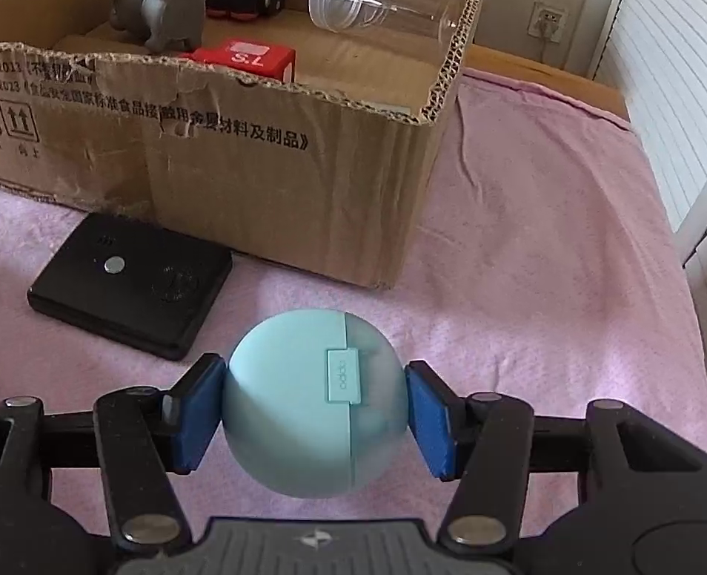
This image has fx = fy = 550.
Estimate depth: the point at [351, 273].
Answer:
19.7 cm
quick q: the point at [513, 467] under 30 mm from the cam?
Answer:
no
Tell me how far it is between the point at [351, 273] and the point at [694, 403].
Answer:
14.7 cm
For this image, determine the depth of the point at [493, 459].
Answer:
7.6 cm
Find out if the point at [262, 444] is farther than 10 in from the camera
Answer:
no
